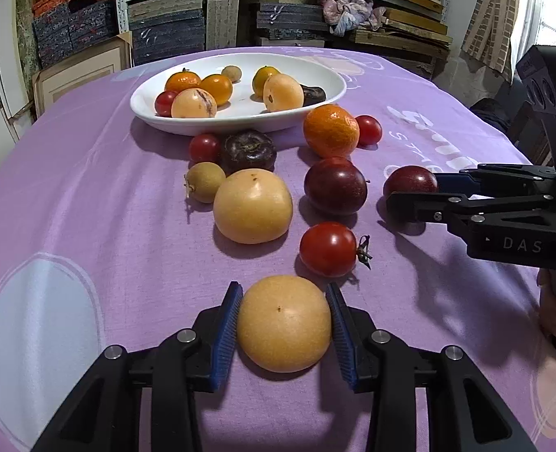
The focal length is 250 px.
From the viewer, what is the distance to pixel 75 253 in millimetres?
140

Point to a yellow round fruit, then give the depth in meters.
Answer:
(284, 323), 0.094 meters

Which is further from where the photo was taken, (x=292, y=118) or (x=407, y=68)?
(x=407, y=68)

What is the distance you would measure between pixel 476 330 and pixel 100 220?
0.277m

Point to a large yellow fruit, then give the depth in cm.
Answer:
(253, 206), 13.0 cm

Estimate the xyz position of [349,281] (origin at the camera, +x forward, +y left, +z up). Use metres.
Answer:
(0.140, -0.041, -0.032)

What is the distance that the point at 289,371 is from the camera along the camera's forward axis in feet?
0.313

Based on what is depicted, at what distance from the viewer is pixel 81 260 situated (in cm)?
13.7

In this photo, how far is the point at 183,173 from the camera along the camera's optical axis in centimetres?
19.5

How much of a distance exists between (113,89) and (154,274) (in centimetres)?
46.8

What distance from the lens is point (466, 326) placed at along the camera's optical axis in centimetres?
11.7

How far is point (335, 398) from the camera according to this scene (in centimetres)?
9.8

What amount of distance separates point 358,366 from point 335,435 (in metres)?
0.058

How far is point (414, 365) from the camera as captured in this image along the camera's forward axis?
6.4 centimetres

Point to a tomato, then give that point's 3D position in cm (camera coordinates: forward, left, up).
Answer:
(328,249), at (12.3, -2.5, -1.1)

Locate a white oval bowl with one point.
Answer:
(325, 86)

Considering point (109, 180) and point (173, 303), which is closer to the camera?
point (173, 303)

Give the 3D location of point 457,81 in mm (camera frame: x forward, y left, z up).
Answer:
(1160, -1189, 962)

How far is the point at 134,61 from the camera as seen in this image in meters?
0.968

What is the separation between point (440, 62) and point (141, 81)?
182.7cm

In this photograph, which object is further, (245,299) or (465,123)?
(465,123)

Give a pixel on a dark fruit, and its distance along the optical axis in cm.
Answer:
(249, 150), 18.1 cm
